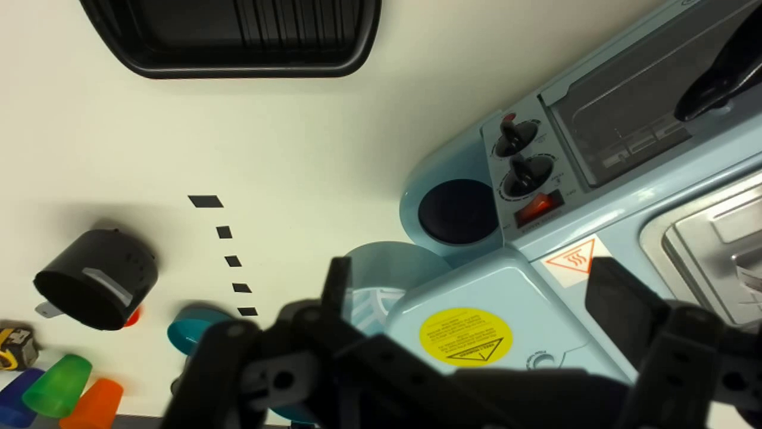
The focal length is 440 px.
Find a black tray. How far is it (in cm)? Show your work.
Position in the image: (175, 39)
Endpoints: (103, 39), (373, 39)
Size in pixels = 373 − 103 = 270 px
Actual size ≈ 24.3 cm
Distance from the camera = focal length × actual size / size in pixels = 440 × 24.3 / 270 = 39.6 cm
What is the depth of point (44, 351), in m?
0.762
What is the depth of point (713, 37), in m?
0.270
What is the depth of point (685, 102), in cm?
21.2
